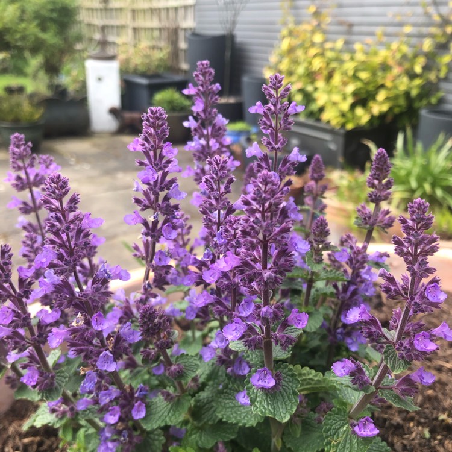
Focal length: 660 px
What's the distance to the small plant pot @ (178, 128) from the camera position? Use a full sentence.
The z-distance from the camera to the small plant pot @ (178, 128) is 4.52 m.
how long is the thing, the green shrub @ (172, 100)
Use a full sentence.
The longest measurement of the green shrub @ (172, 100) is around 0.27 m.
